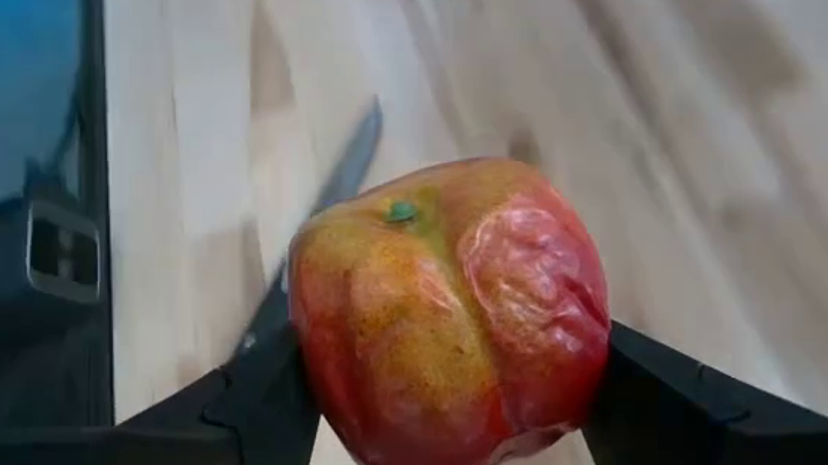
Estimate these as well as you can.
object width the red apple @ (x=447, y=318): 54 mm
the red apple @ (x=447, y=318) distance from lens: 76 mm
